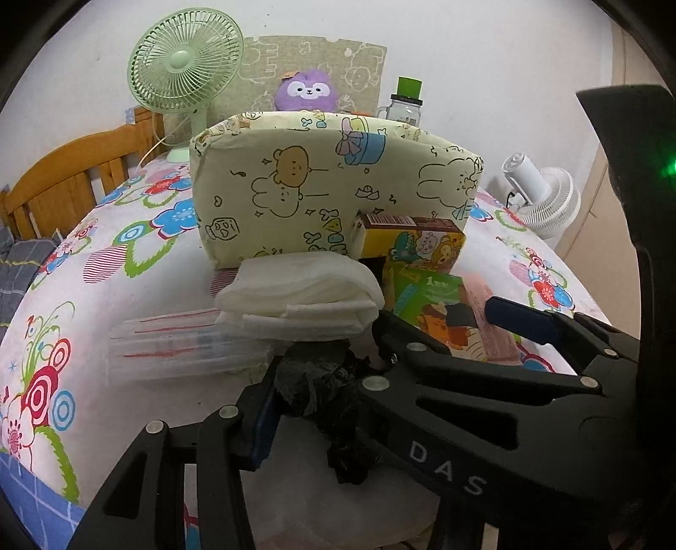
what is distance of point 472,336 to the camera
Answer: 13.0 cm.
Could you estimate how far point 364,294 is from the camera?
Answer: 10.8 cm.
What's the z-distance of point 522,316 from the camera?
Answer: 12.7 cm.
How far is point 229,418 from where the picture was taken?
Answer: 7.1 cm.
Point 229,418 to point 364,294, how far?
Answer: 7.1 cm.
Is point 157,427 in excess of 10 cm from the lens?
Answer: Nope.
